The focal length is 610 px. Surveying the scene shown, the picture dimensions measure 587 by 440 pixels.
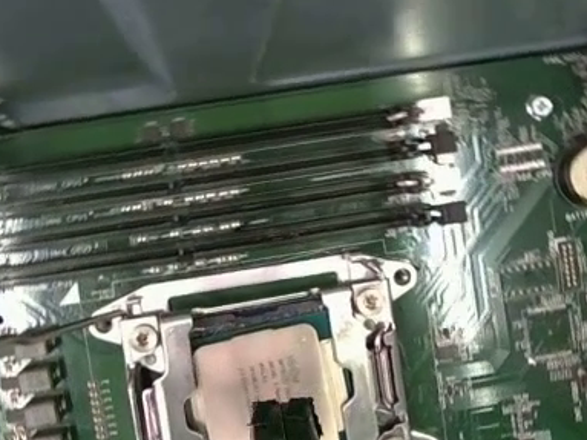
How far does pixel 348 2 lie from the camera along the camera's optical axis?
0.354 feet

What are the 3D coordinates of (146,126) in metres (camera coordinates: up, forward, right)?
(0.029, 0.184, -0.046)

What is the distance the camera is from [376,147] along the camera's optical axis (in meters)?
0.191

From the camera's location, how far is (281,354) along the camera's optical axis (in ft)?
0.610

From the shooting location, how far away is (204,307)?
7.40 inches

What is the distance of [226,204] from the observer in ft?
0.616

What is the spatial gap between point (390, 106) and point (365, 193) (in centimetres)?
2.8

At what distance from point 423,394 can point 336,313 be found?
0.136 feet

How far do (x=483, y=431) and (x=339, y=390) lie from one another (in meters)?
0.052

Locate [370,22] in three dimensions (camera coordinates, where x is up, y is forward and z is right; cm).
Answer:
(4.1, 12.7, 1.6)

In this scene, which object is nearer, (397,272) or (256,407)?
(256,407)

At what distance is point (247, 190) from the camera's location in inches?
7.43

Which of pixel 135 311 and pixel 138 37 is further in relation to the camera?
pixel 135 311

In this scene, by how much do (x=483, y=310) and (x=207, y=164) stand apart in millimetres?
100

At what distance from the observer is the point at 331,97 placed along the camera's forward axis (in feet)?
0.623

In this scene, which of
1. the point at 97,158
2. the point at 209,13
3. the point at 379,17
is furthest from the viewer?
the point at 97,158

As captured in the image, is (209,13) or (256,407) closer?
(209,13)

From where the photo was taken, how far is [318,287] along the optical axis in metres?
0.191

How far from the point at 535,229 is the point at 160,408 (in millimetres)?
131

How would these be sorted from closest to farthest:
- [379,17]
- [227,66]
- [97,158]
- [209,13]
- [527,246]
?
[209,13]
[379,17]
[227,66]
[97,158]
[527,246]

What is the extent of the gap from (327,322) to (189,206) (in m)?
0.055

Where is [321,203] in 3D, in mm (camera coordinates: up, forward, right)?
(5, 191, 8)

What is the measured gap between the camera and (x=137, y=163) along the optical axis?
0.605 ft
